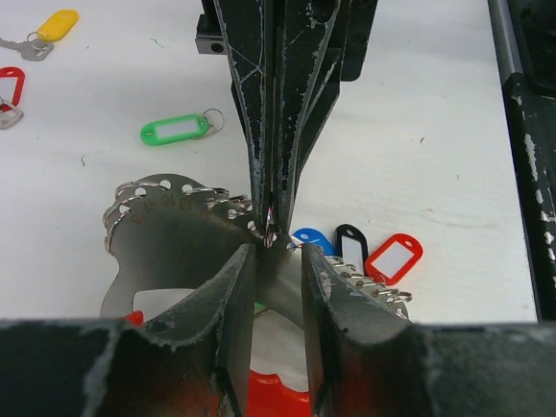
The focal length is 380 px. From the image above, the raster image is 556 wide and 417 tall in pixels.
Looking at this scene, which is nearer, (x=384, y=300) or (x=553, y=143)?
(x=384, y=300)

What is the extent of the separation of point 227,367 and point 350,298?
35mm

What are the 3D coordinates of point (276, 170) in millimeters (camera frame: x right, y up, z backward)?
(-1, 14, -135)

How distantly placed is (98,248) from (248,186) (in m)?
0.100

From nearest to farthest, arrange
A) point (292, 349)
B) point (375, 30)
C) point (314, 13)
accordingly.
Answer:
point (314, 13) → point (292, 349) → point (375, 30)

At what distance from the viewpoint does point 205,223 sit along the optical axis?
6.05 inches

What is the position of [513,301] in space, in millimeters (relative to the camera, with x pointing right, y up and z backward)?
(143, -56, -224)

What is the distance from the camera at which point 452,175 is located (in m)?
0.270

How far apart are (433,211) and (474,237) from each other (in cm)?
3.1

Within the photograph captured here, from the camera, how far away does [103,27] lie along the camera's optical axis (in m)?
0.333

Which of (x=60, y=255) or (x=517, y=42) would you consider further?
(x=517, y=42)

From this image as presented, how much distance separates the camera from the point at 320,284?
0.098m

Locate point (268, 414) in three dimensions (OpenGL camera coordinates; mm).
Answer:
(-4, -93, -169)

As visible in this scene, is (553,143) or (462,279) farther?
(553,143)

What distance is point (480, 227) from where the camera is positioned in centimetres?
24.9

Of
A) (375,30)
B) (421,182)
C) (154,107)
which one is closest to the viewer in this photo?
(421,182)

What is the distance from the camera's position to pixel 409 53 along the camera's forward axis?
342mm

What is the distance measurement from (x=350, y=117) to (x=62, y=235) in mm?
218

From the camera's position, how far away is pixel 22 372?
0.031 meters

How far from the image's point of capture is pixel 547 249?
0.793ft

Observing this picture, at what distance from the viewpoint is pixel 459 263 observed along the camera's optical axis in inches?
9.24

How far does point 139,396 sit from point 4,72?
0.354m

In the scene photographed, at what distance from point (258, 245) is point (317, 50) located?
0.079 metres
